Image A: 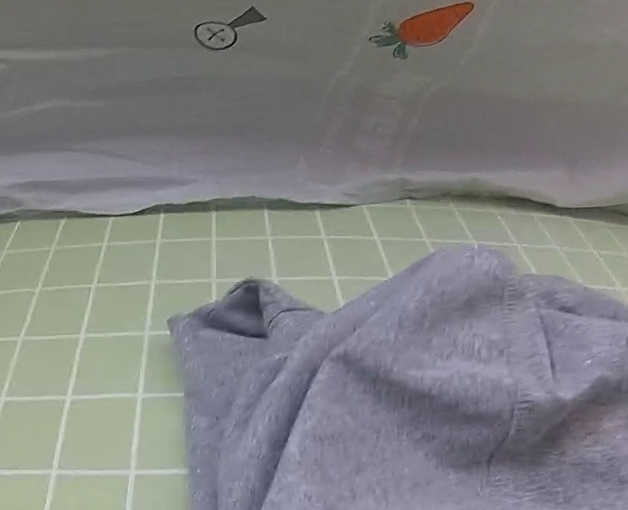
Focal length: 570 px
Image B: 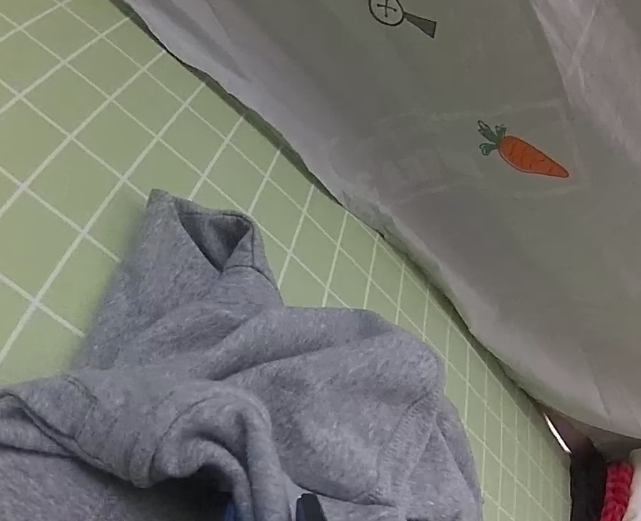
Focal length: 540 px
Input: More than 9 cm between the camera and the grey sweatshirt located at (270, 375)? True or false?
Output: True
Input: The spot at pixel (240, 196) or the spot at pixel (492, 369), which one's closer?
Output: The spot at pixel (240, 196)
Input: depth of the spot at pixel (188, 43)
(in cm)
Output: 36.5 cm
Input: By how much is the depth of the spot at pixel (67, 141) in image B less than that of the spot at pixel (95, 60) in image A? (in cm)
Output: 11.6 cm
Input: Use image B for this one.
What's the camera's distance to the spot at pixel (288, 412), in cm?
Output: 19.9 cm
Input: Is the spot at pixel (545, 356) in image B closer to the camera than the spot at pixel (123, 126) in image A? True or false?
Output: False
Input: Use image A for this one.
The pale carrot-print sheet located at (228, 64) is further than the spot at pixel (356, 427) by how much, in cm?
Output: 18.6 cm
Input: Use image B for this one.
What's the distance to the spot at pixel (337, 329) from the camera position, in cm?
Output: 23.7 cm
